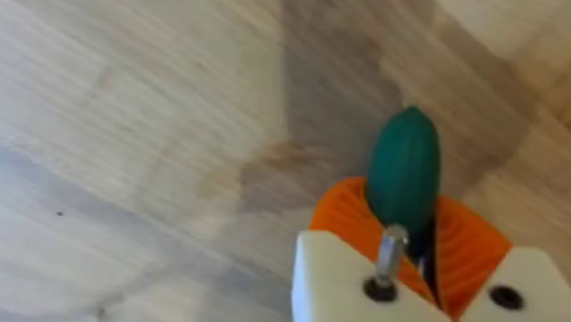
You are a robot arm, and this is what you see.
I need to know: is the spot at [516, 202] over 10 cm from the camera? Yep
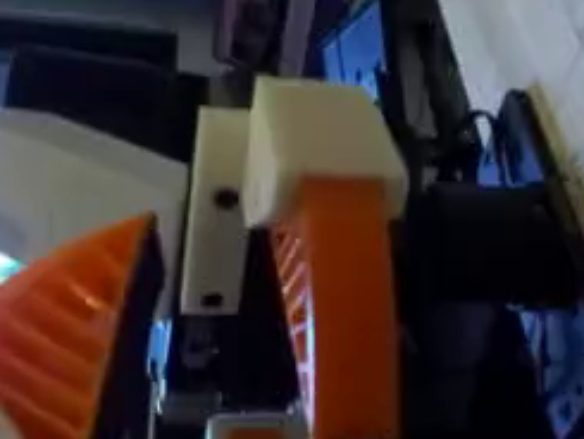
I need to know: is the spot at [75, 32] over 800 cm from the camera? Nope
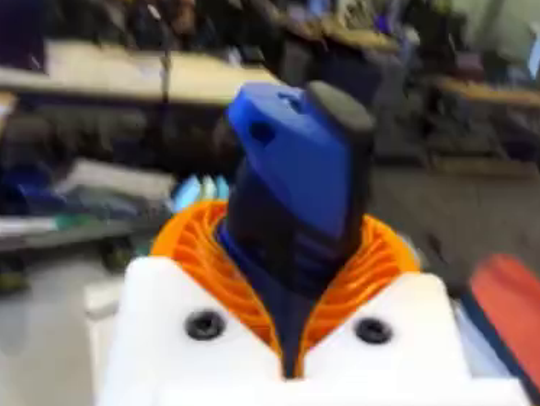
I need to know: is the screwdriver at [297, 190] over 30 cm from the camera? Nope
